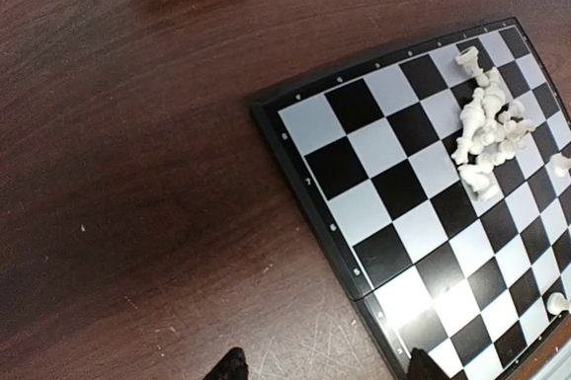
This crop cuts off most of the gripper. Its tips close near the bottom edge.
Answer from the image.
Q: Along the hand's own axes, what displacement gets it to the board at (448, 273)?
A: Right by 8.4 centimeters, down by 5.3 centimeters, forward by 11.3 centimeters.
